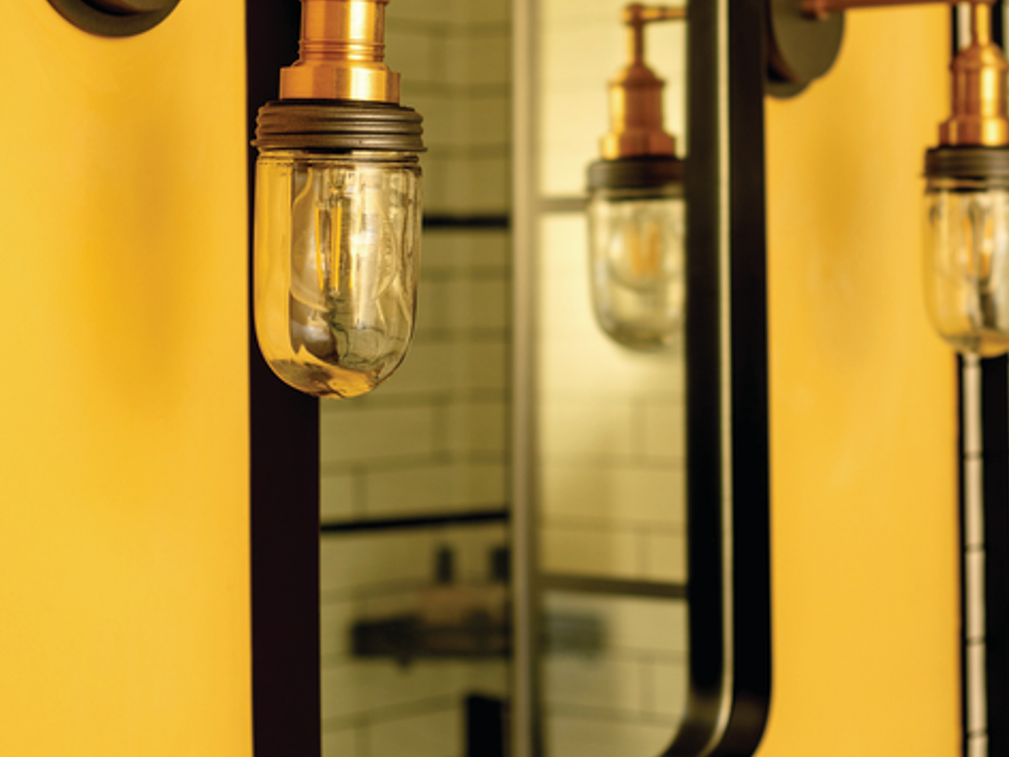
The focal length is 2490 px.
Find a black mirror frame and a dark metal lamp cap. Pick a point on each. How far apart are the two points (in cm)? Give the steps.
Black mirror frame: pixel (706, 326), depth ≈ 144.6 cm
Dark metal lamp cap: pixel (338, 127), depth ≈ 106.9 cm
Difference in the image plane ≈ 19.2 cm
Depth difference = 144.6 − 106.9 = 37.7 cm
Distance = √(difference in the image plane² + depth difference²) = √(19.2² + 37.7²) = 42.3 cm
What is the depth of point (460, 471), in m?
1.785
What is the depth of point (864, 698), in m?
1.557
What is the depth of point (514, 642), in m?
1.723
